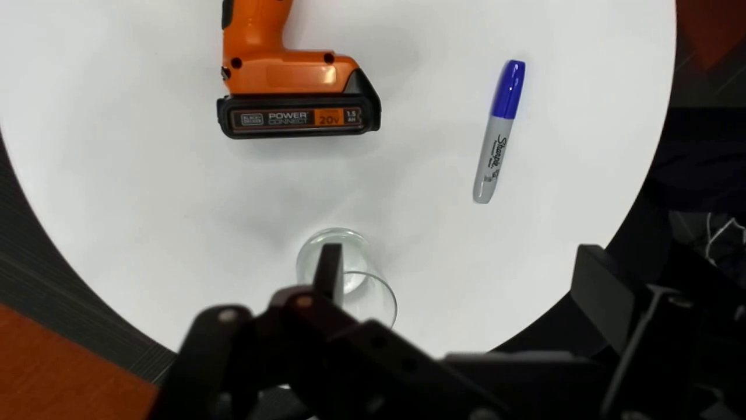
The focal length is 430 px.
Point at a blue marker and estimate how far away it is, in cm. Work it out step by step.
Pixel: (511, 80)
Opposite edges: (479, 203), (516, 60)
Size in pixels = √((516 - 479)² + (203 - 60)²) = 148 px
Actual size ≈ 13.4 cm
Distance from the camera = focal length · actual size / size in pixels = 430 · 13.4 / 148 = 38.9 cm
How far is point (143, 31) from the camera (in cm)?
31.6
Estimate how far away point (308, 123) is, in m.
0.295
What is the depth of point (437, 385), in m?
0.077
